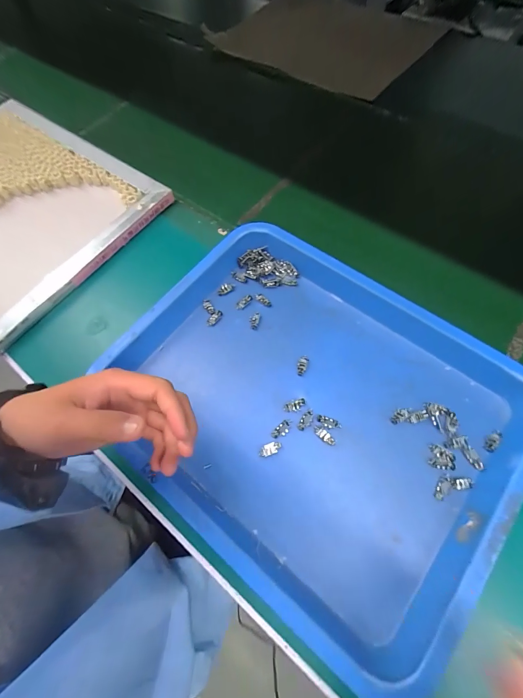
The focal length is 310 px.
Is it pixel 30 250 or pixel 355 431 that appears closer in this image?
pixel 355 431

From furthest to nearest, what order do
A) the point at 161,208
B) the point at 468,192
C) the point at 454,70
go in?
the point at 454,70
the point at 468,192
the point at 161,208

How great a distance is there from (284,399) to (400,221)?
535mm

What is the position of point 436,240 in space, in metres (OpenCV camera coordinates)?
(0.397, -0.247, 0.708)

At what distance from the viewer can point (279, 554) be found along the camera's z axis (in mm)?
313

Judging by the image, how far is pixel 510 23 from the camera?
76.3 cm

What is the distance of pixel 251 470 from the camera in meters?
0.342

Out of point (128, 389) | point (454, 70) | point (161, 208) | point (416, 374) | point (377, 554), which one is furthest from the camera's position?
point (454, 70)

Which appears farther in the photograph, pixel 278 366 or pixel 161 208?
pixel 161 208

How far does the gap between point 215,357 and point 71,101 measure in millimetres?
859

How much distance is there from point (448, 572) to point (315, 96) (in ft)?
2.641

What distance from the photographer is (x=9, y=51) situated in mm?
797

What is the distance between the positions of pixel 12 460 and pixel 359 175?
99.3cm

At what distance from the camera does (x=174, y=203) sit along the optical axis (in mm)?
526

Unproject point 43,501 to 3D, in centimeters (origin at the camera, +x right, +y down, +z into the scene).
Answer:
(-18.0, 12.6, 25.8)

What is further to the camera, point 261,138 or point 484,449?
point 261,138

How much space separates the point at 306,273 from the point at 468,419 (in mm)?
267

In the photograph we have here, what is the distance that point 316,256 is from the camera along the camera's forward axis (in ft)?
1.364

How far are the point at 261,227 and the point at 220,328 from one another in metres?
0.156

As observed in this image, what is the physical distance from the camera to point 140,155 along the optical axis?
811 millimetres

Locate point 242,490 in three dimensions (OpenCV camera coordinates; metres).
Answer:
(-0.020, 0.152, 0.336)

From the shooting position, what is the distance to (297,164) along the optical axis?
35.68 inches

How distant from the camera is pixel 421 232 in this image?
69.3cm
